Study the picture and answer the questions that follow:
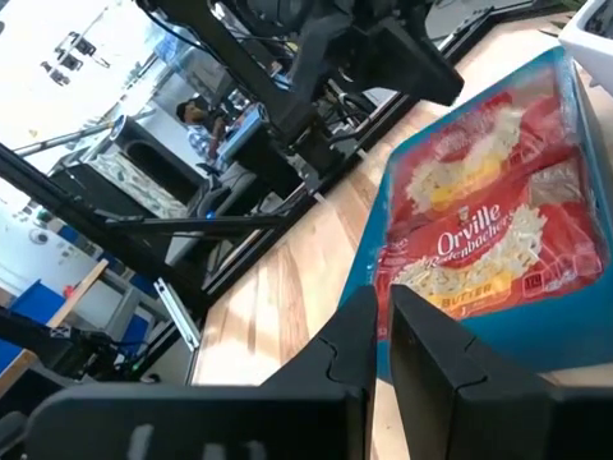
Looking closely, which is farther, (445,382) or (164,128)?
(164,128)

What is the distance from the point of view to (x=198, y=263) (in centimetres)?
109.5

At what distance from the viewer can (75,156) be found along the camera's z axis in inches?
155.53

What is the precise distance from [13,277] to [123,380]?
11.118ft

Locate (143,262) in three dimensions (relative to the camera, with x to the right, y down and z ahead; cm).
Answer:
(-29.1, 5.9, 77.4)

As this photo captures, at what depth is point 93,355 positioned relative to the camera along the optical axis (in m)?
0.869

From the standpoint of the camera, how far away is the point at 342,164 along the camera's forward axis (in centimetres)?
73.0

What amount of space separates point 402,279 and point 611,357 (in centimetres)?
12.3

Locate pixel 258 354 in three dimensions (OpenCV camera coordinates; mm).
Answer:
(-59, 156, 526)

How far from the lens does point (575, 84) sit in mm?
278

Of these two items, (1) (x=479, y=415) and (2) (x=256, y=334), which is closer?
(1) (x=479, y=415)

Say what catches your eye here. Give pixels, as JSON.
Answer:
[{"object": "packet", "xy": [498, 242]}]

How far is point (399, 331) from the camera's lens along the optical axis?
0.085m

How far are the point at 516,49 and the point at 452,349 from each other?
605mm

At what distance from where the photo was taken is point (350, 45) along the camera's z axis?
0.975 ft

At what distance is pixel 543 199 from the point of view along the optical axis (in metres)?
0.225

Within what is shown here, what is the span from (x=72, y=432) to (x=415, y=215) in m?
0.298

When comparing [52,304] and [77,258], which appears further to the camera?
[77,258]
